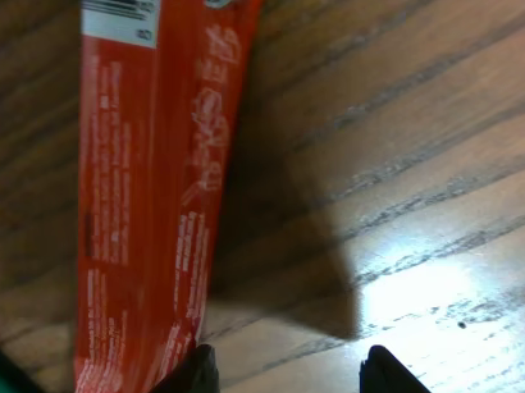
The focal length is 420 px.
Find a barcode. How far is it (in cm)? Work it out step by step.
Location: (119, 10)
Edge pixels: (83, 19), (158, 19)
Size in the image = 158 - 83 = 75 px
Real size ≈ 1.4 cm
Depth = focal length * real size / size in the image = 420 * 1.4 / 75 = 7.8 cm
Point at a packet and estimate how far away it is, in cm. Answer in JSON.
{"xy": [168, 39], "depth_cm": 7.6}
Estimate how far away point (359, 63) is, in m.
0.08
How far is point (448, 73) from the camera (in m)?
0.08
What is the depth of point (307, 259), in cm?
9.8
